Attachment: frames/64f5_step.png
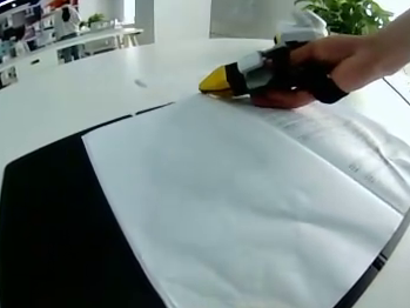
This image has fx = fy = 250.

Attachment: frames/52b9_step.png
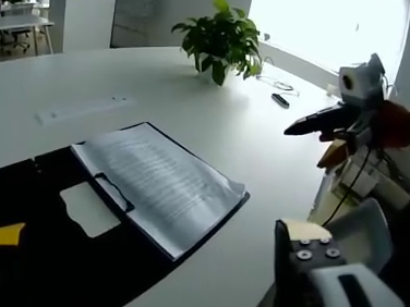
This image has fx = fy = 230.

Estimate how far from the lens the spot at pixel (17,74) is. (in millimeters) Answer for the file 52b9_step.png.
Approximately 592 mm.

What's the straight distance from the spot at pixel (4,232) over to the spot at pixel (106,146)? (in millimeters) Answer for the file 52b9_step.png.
Approximately 382 mm.

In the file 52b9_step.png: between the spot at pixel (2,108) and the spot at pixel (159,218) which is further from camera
The spot at pixel (2,108).

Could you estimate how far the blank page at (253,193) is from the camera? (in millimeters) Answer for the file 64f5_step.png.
Approximately 185 mm.

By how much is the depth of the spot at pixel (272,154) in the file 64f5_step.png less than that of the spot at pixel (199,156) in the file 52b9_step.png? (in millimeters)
294 mm.

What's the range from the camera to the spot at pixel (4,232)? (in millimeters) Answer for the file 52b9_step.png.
Approximately 70 mm.

